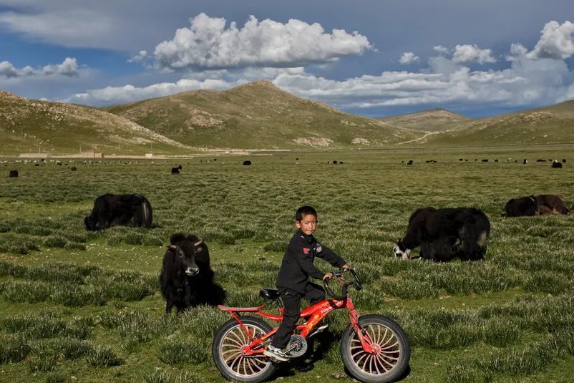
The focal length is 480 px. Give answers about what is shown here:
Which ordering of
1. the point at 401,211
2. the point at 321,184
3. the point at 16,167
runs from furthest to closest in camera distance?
the point at 16,167 → the point at 321,184 → the point at 401,211

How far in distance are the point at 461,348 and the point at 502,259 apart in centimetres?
731

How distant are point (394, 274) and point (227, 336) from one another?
282 inches

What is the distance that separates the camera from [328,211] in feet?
94.5

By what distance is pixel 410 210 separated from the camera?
28.1 metres

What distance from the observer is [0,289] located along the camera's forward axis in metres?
12.0

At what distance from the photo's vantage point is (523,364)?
21.8ft

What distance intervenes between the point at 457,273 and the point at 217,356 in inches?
302

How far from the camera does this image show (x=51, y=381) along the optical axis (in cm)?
695

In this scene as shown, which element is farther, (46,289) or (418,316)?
(46,289)

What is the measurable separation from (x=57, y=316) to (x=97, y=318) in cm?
99

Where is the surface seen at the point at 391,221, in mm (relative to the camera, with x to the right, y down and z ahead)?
(5176, 1486, 23392)

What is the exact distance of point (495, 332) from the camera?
25.6ft

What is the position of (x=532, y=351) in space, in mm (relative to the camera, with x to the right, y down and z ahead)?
(3690, 2403, 6987)

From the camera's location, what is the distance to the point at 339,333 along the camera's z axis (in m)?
8.32

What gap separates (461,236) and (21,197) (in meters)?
31.8

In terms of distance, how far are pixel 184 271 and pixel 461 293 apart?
6444 mm

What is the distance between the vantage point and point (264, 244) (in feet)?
62.2

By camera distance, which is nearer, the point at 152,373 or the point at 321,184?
the point at 152,373

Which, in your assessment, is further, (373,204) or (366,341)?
(373,204)

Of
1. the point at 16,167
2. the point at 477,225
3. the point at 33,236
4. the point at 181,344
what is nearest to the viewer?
the point at 181,344

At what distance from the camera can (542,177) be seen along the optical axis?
51370mm

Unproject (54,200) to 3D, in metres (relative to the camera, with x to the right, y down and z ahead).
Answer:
(-15.73, 0.65, 33.55)
